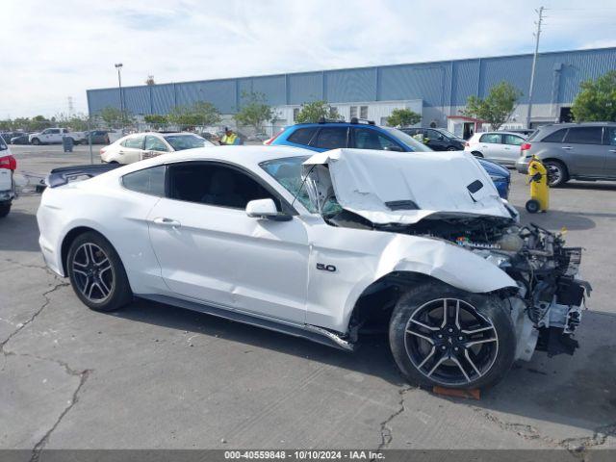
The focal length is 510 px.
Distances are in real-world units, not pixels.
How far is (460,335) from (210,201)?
2.23m

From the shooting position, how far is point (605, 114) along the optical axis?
113ft

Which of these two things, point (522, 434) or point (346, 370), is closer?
point (522, 434)

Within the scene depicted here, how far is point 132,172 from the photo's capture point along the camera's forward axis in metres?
4.68

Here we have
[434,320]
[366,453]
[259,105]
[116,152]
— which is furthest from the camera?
[259,105]

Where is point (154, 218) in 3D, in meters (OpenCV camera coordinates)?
(-1.31, -0.11, 4.32)

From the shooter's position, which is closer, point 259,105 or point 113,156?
point 113,156

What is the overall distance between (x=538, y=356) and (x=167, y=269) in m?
3.11

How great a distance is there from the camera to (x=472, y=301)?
3236mm

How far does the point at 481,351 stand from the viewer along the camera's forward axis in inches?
132

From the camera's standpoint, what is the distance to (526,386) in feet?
11.7

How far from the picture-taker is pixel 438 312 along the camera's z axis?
3.38 meters

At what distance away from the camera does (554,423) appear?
3131mm

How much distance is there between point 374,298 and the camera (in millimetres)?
3762

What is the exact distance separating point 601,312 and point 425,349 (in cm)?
246

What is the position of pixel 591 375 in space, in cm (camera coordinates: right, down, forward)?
(207, 106, 371)

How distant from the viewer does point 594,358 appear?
3.97 m

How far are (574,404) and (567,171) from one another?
1204 centimetres

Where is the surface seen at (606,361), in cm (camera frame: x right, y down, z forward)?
(232, 101, 392)

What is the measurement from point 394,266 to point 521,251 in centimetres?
98

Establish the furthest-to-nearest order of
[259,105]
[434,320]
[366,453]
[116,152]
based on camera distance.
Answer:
1. [259,105]
2. [116,152]
3. [434,320]
4. [366,453]

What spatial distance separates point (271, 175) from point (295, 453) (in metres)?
2.06

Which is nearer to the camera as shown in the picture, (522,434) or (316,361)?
(522,434)
